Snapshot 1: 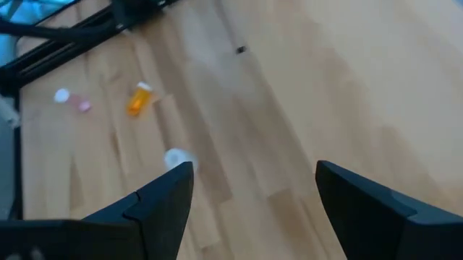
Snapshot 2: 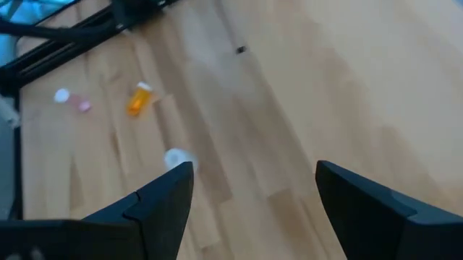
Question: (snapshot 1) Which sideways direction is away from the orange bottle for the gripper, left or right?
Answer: right

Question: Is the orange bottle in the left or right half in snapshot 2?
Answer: left

